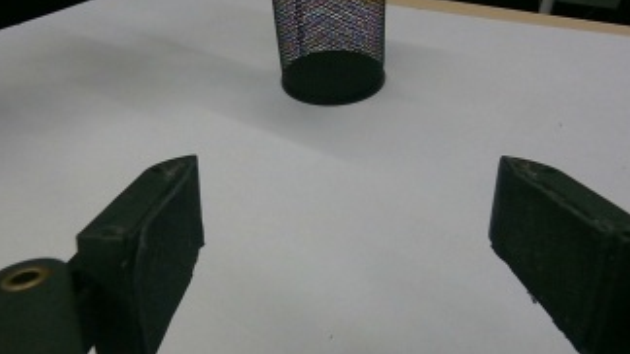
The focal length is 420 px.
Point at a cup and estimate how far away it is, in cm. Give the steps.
Position in the image: (331, 16)
Opposite edges: (275, 19), (384, 19)
Size in pixels = 384 - 275 = 109 px
Real size: about 7.5 cm
Depth = focal length * real size / size in pixels = 420 * 7.5 / 109 = 28.9 cm
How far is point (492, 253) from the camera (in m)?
0.199
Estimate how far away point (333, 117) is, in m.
0.301
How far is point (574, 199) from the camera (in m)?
0.073
